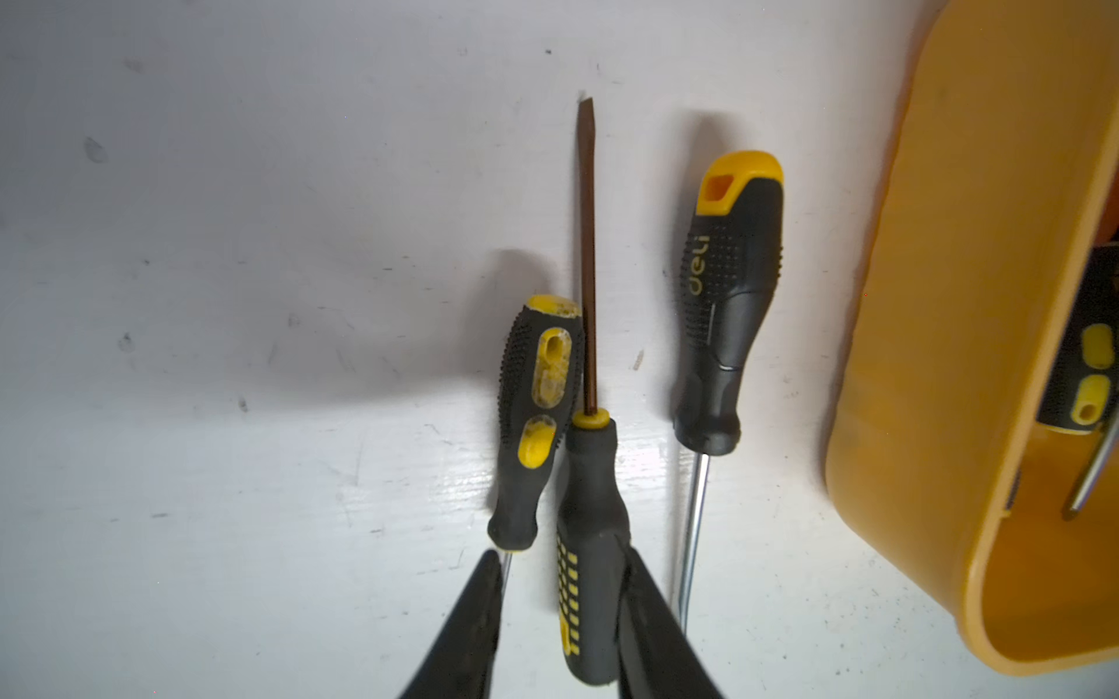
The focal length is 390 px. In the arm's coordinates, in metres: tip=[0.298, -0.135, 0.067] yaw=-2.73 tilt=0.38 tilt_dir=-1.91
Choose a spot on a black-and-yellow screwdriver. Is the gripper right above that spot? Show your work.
Black-and-yellow screwdriver: pixel (590, 496)
Where the gripper would land: (529, 485)
Error right in the picture ~ 0.020 m
Error up in the picture ~ -0.007 m
Picture right, in the arm's axes = (cos(yaw), sin(yaw)) = (cos(-2.73), sin(-2.73)) = (-0.916, -0.400)
Picture up, in the arm's axes = (-sin(yaw), cos(yaw)) = (0.400, -0.916)
Move = error right * picture right + error up * picture up = 0.020 * (-0.916, -0.400) + (-0.007) * (0.400, -0.916) = (-0.021, -0.002) m
Goal = tip + move = (0.298, -0.135) + (-0.021, -0.002) = (0.277, -0.137) m
Length of the move = sqrt((-0.021)**2 + (-0.002)**2) = 0.021 m
Lined up (within 0.02 m)? 0.021 >= 0.02, so no
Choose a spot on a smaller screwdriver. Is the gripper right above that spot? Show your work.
Smaller screwdriver: pixel (531, 412)
Where the gripper would land: (529, 485)
Error right in the picture ~ -0.001 m
Error up in the picture ~ 0.025 m
Picture right, in the arm's axes = (cos(yaw), sin(yaw)) = (cos(-2.73), sin(-2.73)) = (-0.916, -0.400)
Picture up, in the arm's axes = (-sin(yaw), cos(yaw)) = (0.400, -0.916)
Move = error right * picture right + error up * picture up = -0.001 * (-0.916, -0.400) + 0.025 * (0.400, -0.916) = (0.011, -0.023) m
Goal = tip + move = (0.298, -0.135) + (0.011, -0.023) = (0.309, -0.158) m
Length of the move = sqrt(0.011**2 + (-0.023)**2) = 0.025 m
Lined up (within 0.02 m)? 0.025 >= 0.02, so no
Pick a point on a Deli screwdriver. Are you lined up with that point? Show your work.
Deli screwdriver: pixel (727, 304)
Where the gripper would land: (529, 485)
Error right in the picture ~ 0.062 m
Error up in the picture ~ 0.055 m
Picture right, in the arm's axes = (cos(yaw), sin(yaw)) = (cos(-2.73), sin(-2.73)) = (-0.916, -0.400)
Picture up, in the arm's axes = (-sin(yaw), cos(yaw)) = (0.400, -0.916)
Move = error right * picture right + error up * picture up = 0.062 * (-0.916, -0.400) + 0.055 * (0.400, -0.916) = (-0.035, -0.075) m
Goal = tip + move = (0.298, -0.135) + (-0.035, -0.075) = (0.263, -0.210) m
Length of the move = sqrt((-0.035)**2 + (-0.075)**2) = 0.083 m
Lined up (within 0.02 m)? 0.083 >= 0.02, so no
